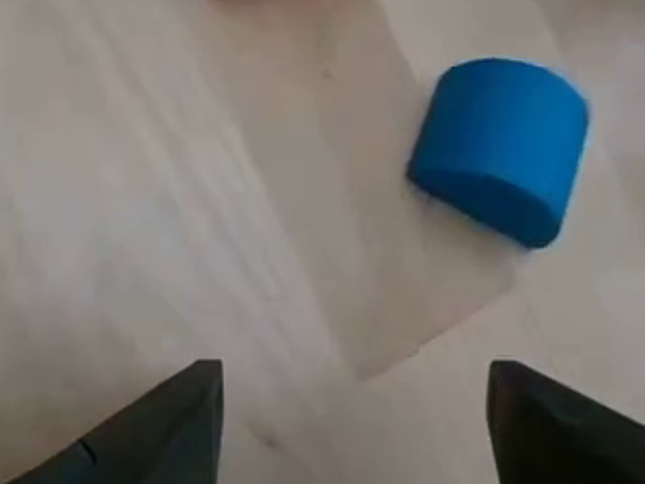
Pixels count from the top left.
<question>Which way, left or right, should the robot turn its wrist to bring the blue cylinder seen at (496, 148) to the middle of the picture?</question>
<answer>right</answer>
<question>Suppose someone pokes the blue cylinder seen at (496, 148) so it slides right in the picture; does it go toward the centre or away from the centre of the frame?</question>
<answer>away from the centre</answer>
